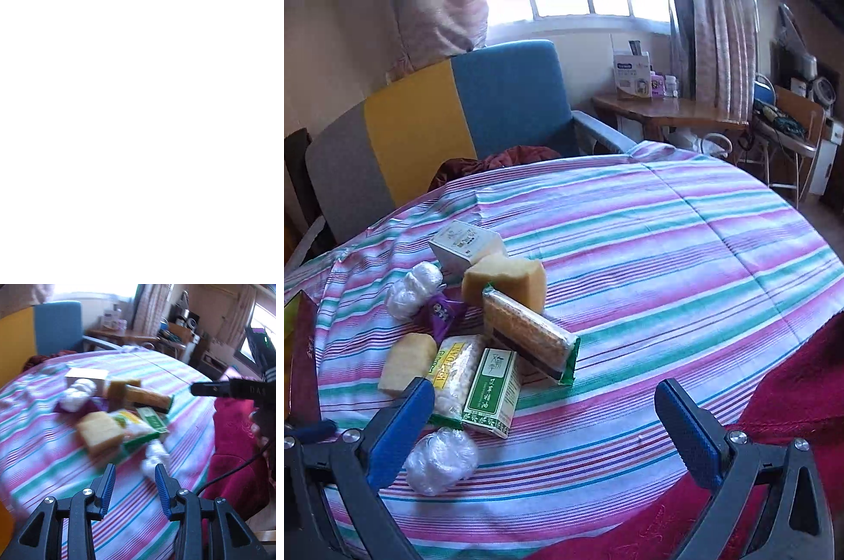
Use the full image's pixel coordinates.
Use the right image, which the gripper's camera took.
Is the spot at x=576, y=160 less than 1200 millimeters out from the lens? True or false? True.
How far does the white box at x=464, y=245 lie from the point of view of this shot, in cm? 29.3 centimeters.
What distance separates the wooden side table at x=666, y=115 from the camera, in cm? 72.9 centimeters.
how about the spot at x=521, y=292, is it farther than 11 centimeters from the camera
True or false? True.
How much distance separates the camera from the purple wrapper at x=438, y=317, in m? 0.250 meters.
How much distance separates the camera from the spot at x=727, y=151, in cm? 79.5 centimeters.
